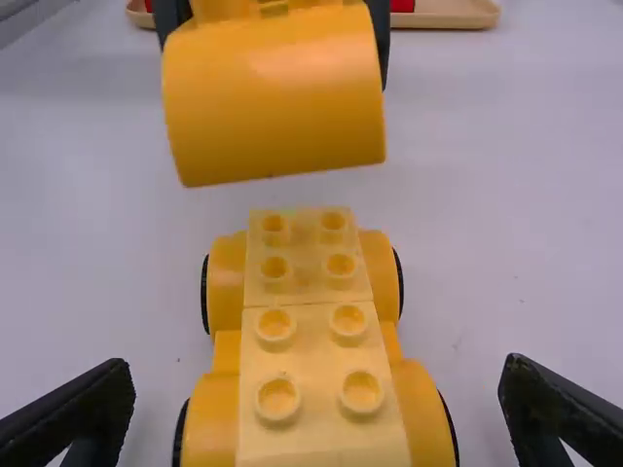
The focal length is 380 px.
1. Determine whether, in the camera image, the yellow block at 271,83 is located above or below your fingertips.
The yellow block at 271,83 appears above the fingertips in the camera image.
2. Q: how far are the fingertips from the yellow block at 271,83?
Something like 70mm.
